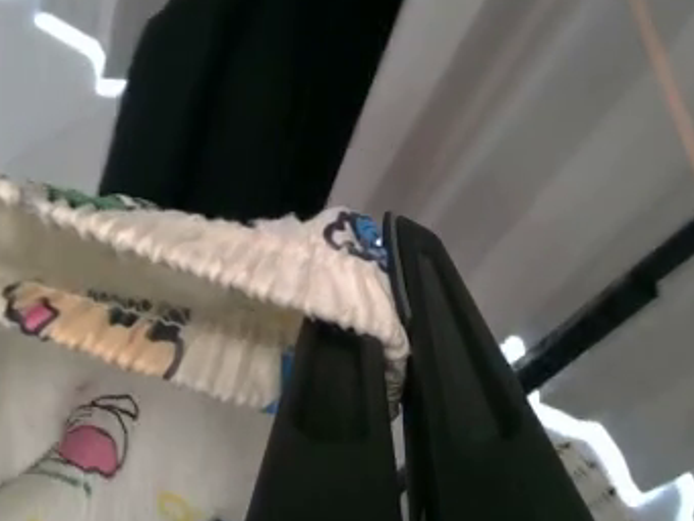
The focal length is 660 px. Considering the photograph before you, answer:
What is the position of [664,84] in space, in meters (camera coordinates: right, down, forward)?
(0.399, -0.222, 0.839)

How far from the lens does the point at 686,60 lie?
0.819 meters

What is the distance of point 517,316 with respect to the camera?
1164 millimetres

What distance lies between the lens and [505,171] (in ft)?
3.379

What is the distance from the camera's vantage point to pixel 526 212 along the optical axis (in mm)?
1053

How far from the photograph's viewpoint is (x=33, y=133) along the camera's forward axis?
1.235 m

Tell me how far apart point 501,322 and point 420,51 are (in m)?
0.497

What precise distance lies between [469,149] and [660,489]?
28.69 inches

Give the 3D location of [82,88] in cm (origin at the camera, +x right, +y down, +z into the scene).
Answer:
(-54.0, -35.2, 132.6)

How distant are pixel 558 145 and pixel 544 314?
311mm

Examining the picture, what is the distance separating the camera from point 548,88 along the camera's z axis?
926 millimetres

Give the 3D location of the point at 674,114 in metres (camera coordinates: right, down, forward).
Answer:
(0.420, -0.187, 0.858)

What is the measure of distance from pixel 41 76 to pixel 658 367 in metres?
1.273

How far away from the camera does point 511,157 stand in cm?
101.1

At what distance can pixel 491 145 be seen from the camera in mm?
1017

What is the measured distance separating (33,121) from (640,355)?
1.173 m

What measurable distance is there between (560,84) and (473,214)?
0.265m

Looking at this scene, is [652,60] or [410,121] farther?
[410,121]

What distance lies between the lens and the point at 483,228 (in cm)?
111.0
